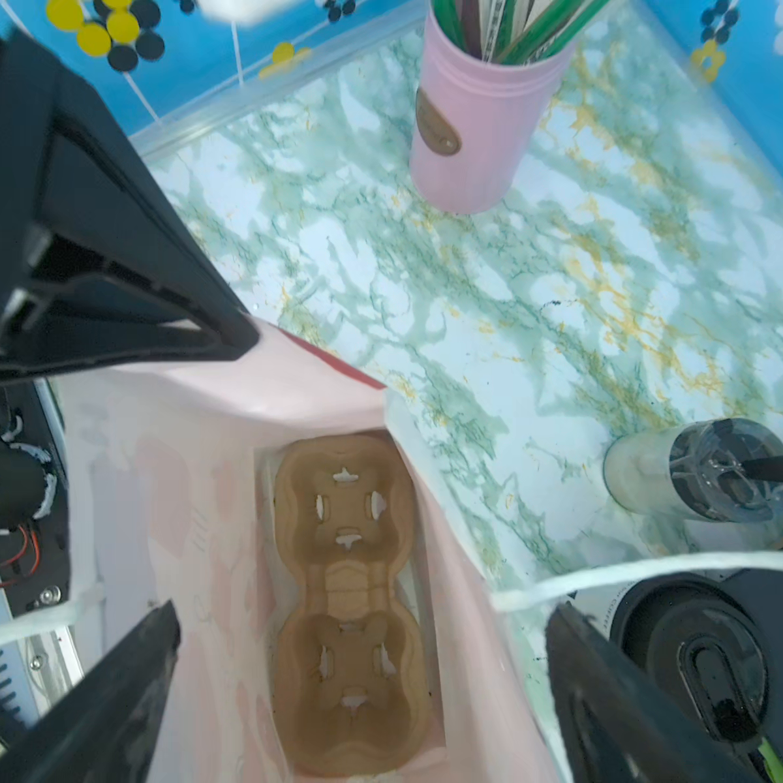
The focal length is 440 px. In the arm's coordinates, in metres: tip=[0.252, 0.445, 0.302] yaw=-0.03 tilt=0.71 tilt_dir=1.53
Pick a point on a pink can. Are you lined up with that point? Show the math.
Pink can: at (479, 102)
Spot straight below the gripper: (351, 526)
Gap right in the picture ≈ 0.088 m
Gap up in the picture ≈ 0.276 m
Picture right, in the arm's axes = (cos(yaw), sin(yaw)) = (cos(-0.03), sin(-0.03)) = (1.000, -0.030)
Picture up, in the arm's axes = (-sin(yaw), cos(yaw)) = (0.030, 1.000)
Move = gap right * picture right + gap up * picture up = 0.088 * (1.000, -0.030) + 0.276 * (0.030, 1.000) = (0.096, 0.273) m
Goal = tip + move = (0.252, 0.445) + (0.096, 0.273) = (0.348, 0.718) m
Length of the move = sqrt(0.096^2 + 0.273^2) = 0.289 m
Lined up (within 0.02 m)? 0.289 >= 0.02, so no
